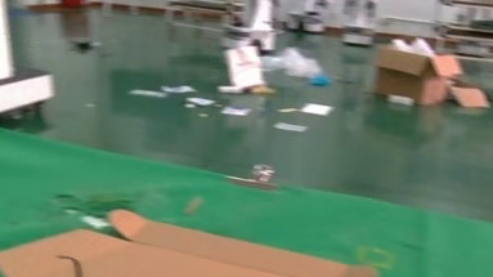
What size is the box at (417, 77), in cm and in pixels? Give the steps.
Real size ≈ 57.1 cm
Endpoints: (377, 71), (448, 82)
Size in the image = sqrt((448 - 377)^2 + (82 - 71)^2) = 72 px
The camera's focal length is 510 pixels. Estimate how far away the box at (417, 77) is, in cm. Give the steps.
Depth = focal length * real size / size in the image = 510 * 57.1 / 72 = 404.5 cm
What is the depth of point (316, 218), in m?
0.649
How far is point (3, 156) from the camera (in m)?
0.741
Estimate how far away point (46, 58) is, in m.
4.381
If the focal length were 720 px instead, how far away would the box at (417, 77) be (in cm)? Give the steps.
Depth = focal length * real size / size in the image = 720 * 57.1 / 72 = 571.0 cm
